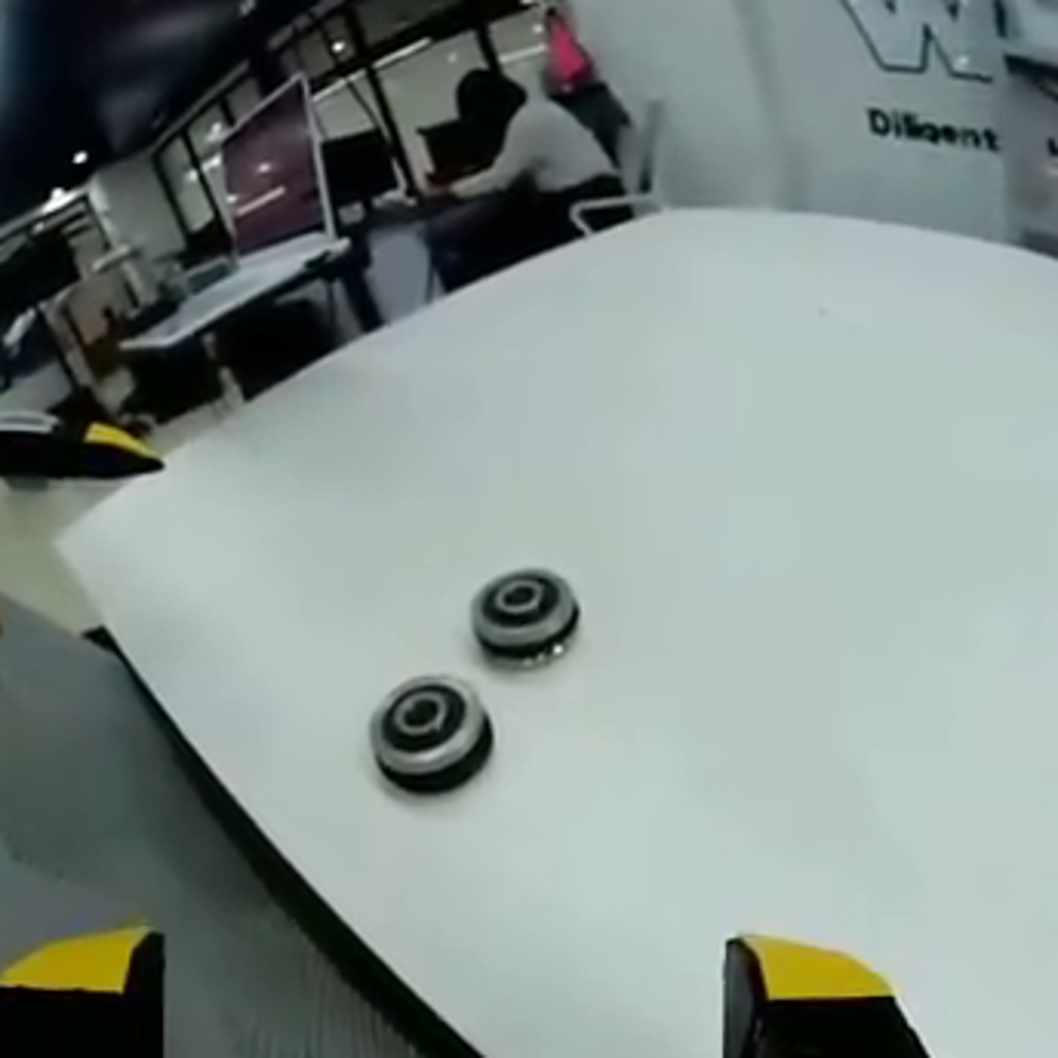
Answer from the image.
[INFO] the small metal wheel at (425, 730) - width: 4.2 cm.
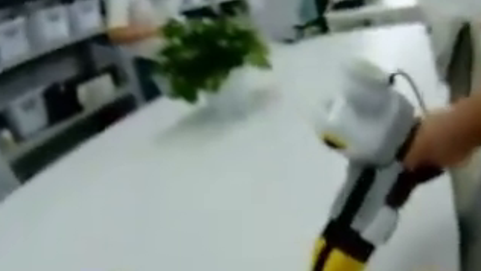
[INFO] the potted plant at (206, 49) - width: 31.4 cm.
